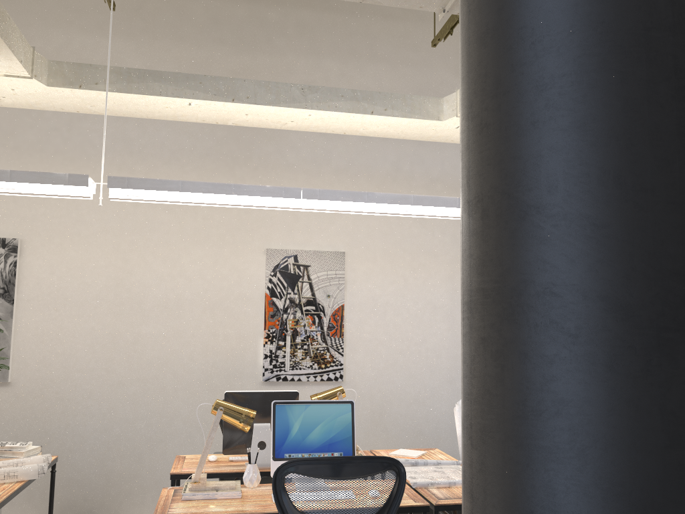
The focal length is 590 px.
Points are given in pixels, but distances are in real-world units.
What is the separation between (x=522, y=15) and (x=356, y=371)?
15.0 feet

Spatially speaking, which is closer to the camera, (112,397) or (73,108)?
(73,108)

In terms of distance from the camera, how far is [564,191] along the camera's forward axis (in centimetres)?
105

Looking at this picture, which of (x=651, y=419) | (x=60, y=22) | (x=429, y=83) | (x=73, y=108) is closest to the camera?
(x=651, y=419)

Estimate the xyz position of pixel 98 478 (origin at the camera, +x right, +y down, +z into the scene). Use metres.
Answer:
(-2.03, 1.77, 4.94)

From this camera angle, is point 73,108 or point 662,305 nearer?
point 662,305

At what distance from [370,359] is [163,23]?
11.9 feet

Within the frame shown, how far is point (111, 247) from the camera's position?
514cm

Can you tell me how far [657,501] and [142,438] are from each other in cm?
476

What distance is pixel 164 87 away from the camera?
3847 mm

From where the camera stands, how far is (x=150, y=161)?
208 inches

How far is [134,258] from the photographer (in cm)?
517

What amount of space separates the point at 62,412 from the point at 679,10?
5.14 meters

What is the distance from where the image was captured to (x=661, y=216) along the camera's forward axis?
101 centimetres

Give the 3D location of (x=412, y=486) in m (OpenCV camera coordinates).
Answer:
(0.40, 1.26, 3.39)

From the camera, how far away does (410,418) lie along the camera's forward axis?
5516 mm

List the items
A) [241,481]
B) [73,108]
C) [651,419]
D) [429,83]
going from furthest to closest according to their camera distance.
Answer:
[429,83], [241,481], [73,108], [651,419]

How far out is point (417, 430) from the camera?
5516 mm

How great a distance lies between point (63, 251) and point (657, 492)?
5.04 m

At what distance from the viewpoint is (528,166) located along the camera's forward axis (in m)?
1.09

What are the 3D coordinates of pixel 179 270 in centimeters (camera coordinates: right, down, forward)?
(-144, 3, 523)

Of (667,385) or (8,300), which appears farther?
(8,300)

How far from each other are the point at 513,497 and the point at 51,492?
3774mm
